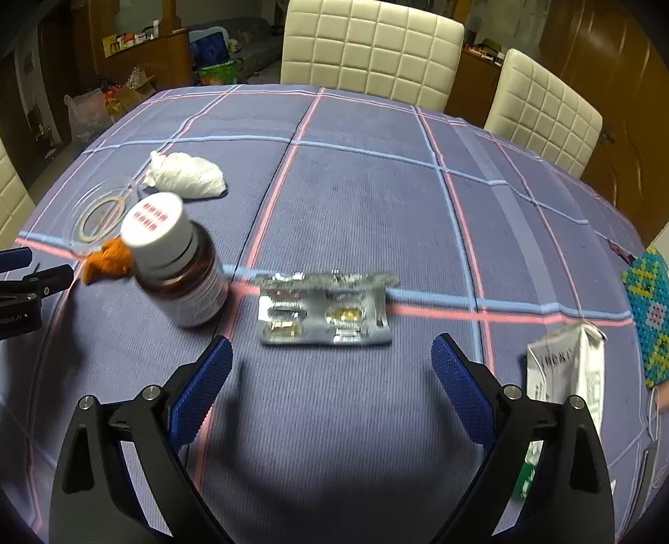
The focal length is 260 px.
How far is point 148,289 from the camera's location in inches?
3.82

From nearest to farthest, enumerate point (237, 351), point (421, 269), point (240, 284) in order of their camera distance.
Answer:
point (237, 351)
point (240, 284)
point (421, 269)

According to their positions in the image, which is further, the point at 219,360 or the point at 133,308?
the point at 133,308

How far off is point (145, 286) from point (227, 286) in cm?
5.1

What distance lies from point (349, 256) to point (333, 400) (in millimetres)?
91

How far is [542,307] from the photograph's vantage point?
0.17 m

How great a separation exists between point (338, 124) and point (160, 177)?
8.27 inches

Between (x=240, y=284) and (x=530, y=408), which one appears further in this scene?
(x=240, y=284)

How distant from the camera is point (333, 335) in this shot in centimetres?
13.9

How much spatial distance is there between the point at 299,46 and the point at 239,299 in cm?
58.2

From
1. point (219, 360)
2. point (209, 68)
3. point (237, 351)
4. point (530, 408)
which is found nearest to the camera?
point (530, 408)

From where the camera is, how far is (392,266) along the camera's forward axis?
17.2 cm

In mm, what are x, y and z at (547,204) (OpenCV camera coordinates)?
(296, -92, 265)

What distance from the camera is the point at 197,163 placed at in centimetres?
17.5

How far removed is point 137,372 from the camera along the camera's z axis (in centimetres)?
11.0

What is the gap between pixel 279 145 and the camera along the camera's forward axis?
238mm

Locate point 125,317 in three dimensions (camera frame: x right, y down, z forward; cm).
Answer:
(-13.2, 2.9, 12.5)

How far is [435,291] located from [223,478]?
168mm

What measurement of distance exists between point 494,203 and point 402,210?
0.401 ft

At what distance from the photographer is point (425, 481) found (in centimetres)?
9.9

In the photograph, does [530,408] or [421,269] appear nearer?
[530,408]

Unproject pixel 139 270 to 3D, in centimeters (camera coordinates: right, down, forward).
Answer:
(-8.8, 0.0, 9.5)

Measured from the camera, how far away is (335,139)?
255mm
